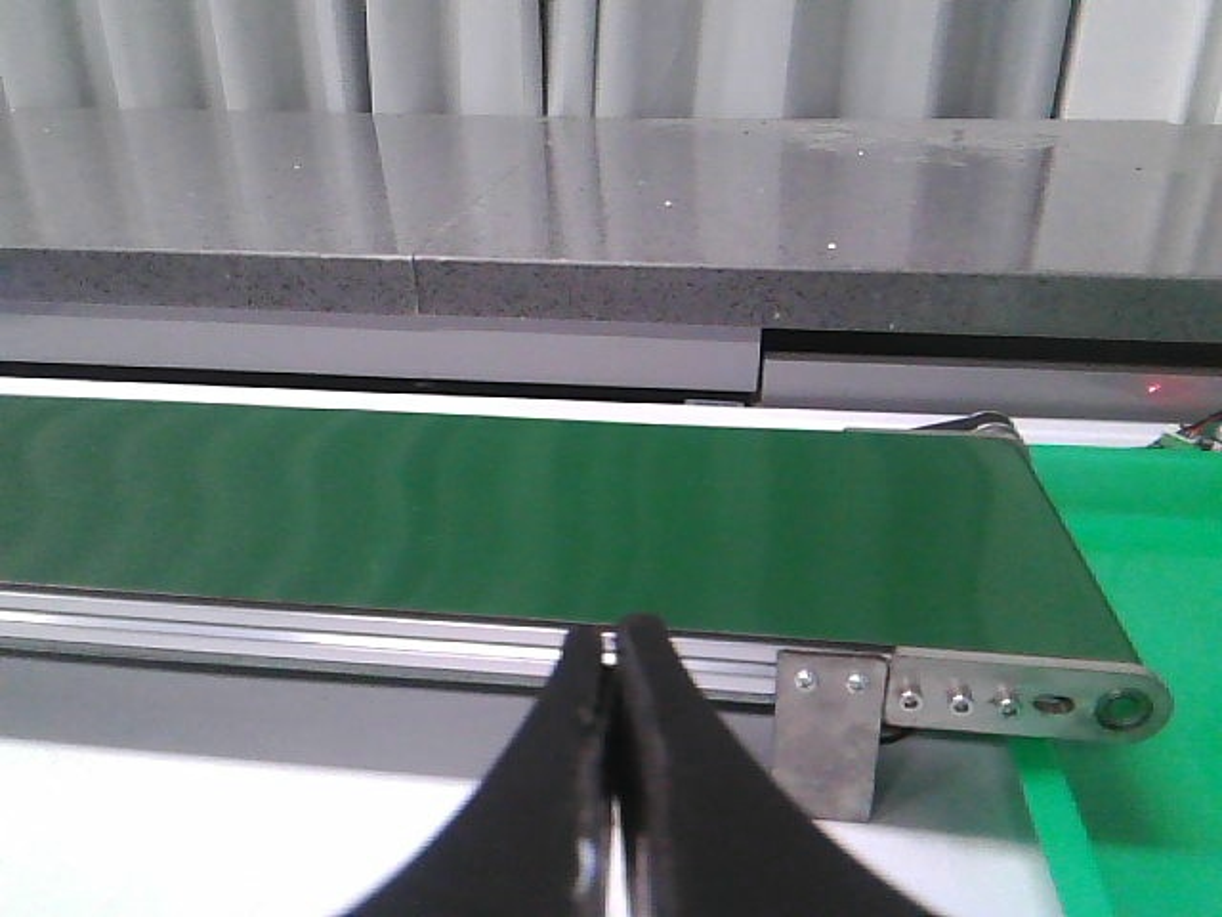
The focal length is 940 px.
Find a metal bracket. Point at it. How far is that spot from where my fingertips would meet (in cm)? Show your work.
Where the fingertips would meet: at (629, 694), depth ≈ 11.7 cm
Metal bracket: at (829, 692), depth ≈ 29.9 cm
Forward = object depth − fingertip depth = 29.9 − 11.7 = 18.2 cm
Right of the fingertips ≈ 6.8 cm
Down from the fingertips ≈ 4.9 cm
Straight-line distance = √(forward² + right² + down²) = √(18.2² + 6.8² + 4.9²) = 20.0 cm
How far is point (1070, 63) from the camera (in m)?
1.079
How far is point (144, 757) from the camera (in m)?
0.353
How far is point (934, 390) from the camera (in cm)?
60.7
